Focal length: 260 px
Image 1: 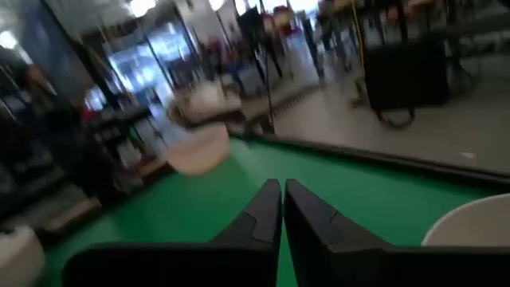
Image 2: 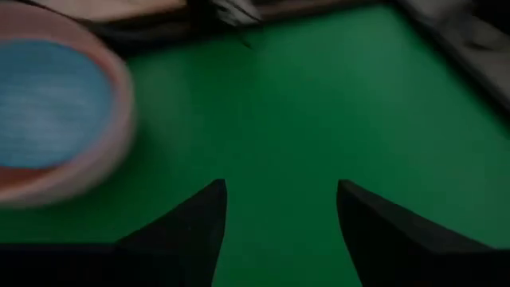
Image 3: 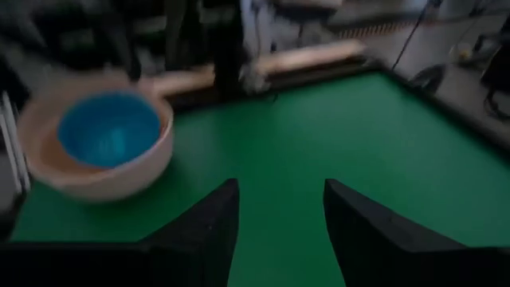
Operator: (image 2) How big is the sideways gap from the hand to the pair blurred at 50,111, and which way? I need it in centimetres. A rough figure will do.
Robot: Should be 20 cm to the left.
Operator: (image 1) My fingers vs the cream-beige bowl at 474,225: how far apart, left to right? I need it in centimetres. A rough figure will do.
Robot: Roughly 17 cm to the right.
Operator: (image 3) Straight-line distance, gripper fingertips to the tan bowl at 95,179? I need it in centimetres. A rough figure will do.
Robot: That's about 27 cm.
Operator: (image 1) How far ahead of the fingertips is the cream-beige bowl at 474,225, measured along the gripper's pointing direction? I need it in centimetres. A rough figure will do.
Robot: Close to 8 cm.
